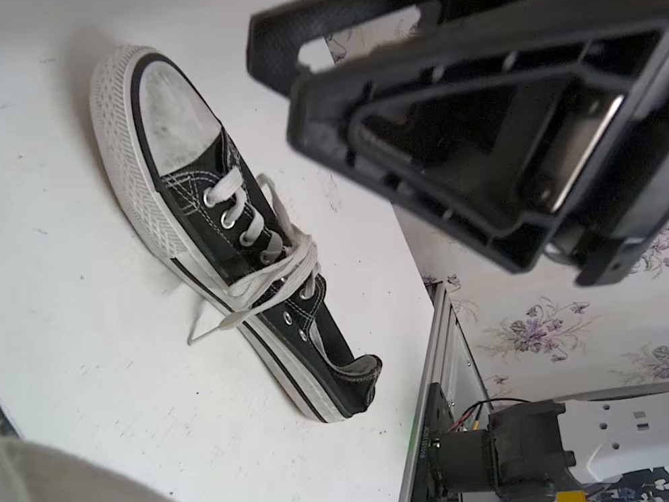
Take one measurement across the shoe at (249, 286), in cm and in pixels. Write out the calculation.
Real size ~ 23.6 cm
Opposite edges: (117, 50), (326, 422)
Size in the image = sqrt((326 - 117)**2 + (422 - 50)**2) = 427 px
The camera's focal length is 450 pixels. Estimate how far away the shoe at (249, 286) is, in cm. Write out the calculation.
Depth = focal length * real size / size in the image = 450 * 23.6 / 427 = 24.9 cm
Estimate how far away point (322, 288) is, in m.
0.289
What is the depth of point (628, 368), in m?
0.753
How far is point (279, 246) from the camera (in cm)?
26.5
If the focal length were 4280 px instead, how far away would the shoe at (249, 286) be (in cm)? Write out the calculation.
Depth = focal length * real size / size in the image = 4280 * 23.6 / 427 = 236.6 cm
